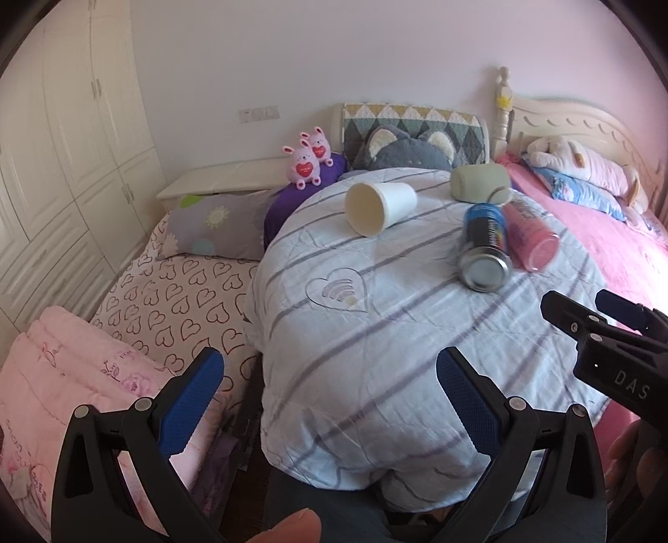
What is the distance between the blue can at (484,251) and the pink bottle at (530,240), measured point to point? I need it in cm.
The distance is about 9.8 cm.

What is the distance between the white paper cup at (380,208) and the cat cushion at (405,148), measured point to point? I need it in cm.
The distance is about 76.9 cm.

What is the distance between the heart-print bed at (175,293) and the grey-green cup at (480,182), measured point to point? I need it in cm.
The distance is about 106.4 cm.

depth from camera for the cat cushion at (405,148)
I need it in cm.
90.5 cm, roughly.

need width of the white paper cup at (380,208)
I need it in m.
Just about 0.065 m.

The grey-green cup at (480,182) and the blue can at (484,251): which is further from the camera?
Probably the grey-green cup.

